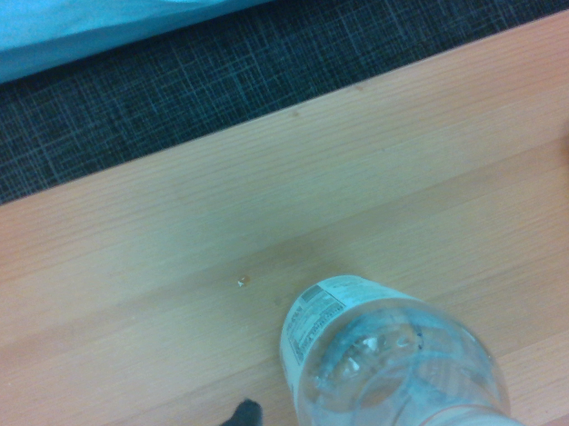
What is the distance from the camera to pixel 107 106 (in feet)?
2.202

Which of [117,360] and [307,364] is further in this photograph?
[117,360]

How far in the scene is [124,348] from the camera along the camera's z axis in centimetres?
27.3

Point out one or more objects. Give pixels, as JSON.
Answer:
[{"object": "bottle", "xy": [391, 361]}]

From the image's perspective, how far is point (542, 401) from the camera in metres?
0.292

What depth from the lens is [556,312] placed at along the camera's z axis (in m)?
0.296

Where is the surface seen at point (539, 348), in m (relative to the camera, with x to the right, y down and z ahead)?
(0.135, 0.072, 0.294)

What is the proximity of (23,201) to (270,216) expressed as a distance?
4.76 inches

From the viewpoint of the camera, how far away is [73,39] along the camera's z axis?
0.472 metres

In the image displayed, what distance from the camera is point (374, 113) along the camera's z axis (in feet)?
0.951

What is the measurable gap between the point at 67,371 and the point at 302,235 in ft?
0.436

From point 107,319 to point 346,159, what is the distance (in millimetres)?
145

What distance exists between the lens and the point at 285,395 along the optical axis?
280 mm

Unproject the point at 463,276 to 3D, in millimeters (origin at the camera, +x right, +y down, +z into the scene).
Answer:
(94, 34, 292)

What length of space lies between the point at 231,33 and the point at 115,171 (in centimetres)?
45.5

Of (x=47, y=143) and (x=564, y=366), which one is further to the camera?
(x=47, y=143)

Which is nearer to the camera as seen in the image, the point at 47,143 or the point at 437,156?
the point at 437,156

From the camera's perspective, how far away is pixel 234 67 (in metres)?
0.688
